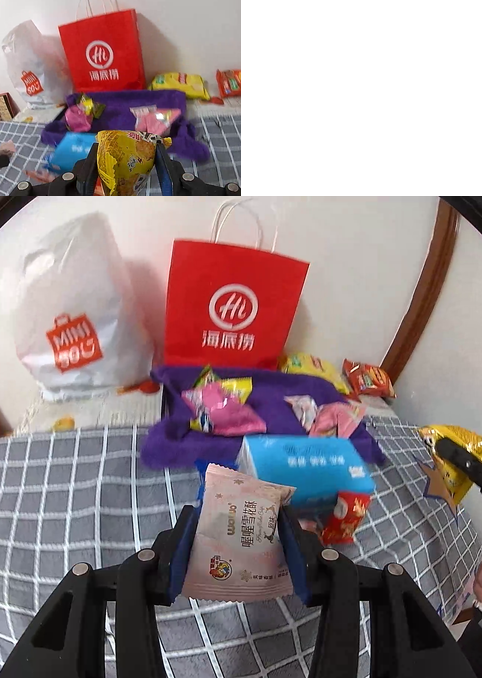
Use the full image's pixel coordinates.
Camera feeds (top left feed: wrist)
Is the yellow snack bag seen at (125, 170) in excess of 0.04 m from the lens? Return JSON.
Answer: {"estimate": true}
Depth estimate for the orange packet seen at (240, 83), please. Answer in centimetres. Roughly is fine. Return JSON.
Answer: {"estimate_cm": 40}
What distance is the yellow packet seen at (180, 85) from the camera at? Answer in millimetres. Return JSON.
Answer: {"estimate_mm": 442}
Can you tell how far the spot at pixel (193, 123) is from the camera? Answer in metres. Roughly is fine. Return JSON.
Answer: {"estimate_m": 0.33}
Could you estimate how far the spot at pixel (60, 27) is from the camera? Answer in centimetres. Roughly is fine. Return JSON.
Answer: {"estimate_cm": 41}
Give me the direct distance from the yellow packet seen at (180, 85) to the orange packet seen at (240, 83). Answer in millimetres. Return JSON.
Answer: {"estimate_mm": 222}
